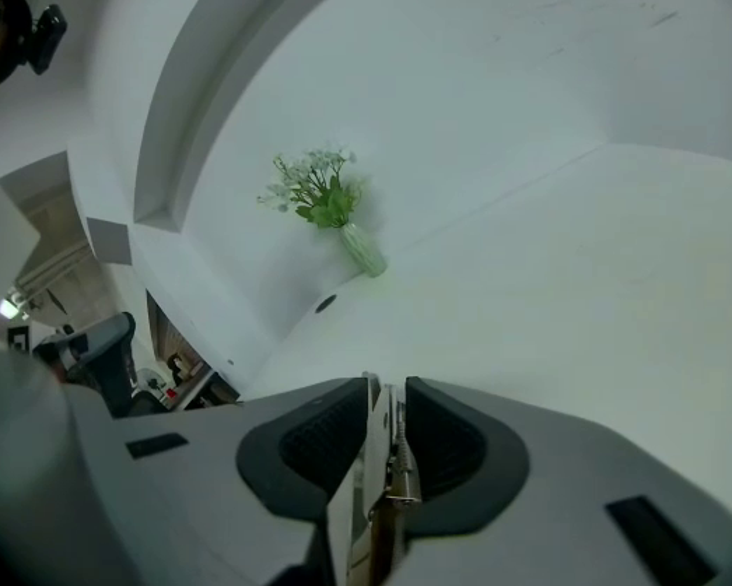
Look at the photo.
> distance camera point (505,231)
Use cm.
I'd estimate 25.1 cm.
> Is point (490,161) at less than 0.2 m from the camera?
no
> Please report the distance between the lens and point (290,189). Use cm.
29.9 cm, roughly.
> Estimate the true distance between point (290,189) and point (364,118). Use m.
approx 0.218 m
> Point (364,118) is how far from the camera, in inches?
Close to 13.3 in.
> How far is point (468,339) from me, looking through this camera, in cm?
17.3 cm.
